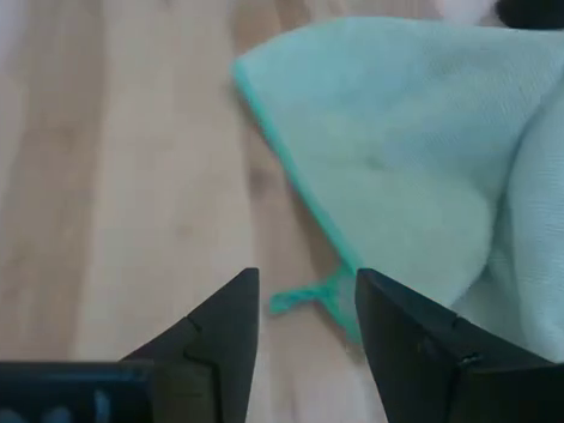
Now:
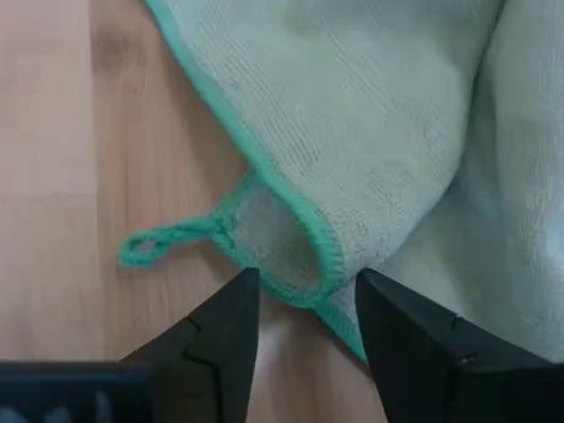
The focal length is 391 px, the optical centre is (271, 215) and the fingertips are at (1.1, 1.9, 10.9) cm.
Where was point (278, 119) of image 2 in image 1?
[360, 225]
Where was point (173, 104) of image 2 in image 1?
[296, 218]
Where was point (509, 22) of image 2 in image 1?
[520, 162]
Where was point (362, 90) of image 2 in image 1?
[418, 208]
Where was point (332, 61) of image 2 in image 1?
[401, 190]
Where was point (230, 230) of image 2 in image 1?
[331, 295]
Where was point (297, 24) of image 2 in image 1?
[375, 163]
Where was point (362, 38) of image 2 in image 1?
[419, 174]
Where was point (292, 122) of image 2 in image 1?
[370, 228]
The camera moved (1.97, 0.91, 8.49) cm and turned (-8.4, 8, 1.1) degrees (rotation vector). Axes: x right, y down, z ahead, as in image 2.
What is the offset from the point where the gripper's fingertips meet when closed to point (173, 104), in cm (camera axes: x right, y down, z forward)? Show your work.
Same point in image 1: (296, 218)
Lens distortion: small
With the camera's turn undone = (296, 218) rotated by (8.4, -8, -1.1) degrees = (241, 160)
Parallax in x = 241 - 173 = 68 px
Pixels from centre = 241 - 271 = -30 px
Depth = (focal length * move right - pixels from centre * move ahead) / parallax = (391 * 1.97 - (-30) * 8.49) / 68 = (770.27 - (-254.7)) / 68 = 1024.97 / 68 = 15.1 cm
Right of the camera = (x - centre x) * depth / focal length = (173 - 271) * 15.1 / 391 = -3.8 cm
Down from the camera = (y - centre y) * depth / focal length = (104 - 215) * 15.1 / 391 = -4.3 cm
From the fingertips = (right, down, depth) - fingertips = (-3.8, -4.3, 15.1) - (1.1, 1.9, 10.9) = (-4.9, -6.2, 4.2) cm
Between the fingers? no
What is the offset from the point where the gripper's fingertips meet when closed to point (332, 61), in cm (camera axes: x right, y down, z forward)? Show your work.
Same point in image 1: (401, 190)
Lens distortion: small
With the camera's turn undone = (401, 190) rotated by (8.4, -8, -1.1) degrees = (344, 131)
Parallax in y = 131 - 61 = 70 px
Pixels from centre = 131 - 215 = -84 px
Depth = (focal length * move down - pixels from centre * move ahead) / parallax = (391 * 0.91 - (-84) * 8.49) / 70 = (355.81 - (-713.16)) / 70 = 1068.97 / 70 = 15.3 cm
Right of the camera = (x - centre x) * depth / focal length = (332 - 271) * 15.3 / 391 = 2.4 cm
Down from the camera = (y - centre y) * depth / focal length = (61 - 215) * 15.3 / 391 = -6.0 cm
From the fingertips = (right, down, depth) - fingertips = (2.4, -6.0, 15.3) - (1.1, 1.9, 10.9) = (1.3, -7.9, 4.4) cm
Between the fingers? no
